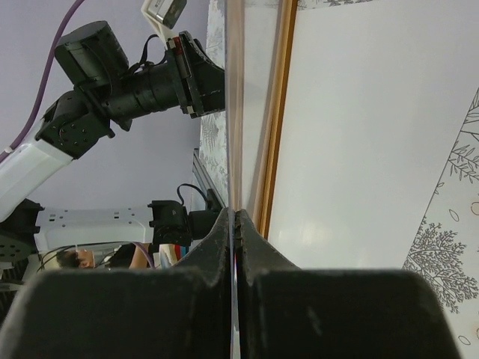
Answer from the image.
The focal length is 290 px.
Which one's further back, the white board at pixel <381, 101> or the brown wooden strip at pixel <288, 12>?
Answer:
The brown wooden strip.
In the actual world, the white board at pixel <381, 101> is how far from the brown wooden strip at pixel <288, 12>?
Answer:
6.9 in.
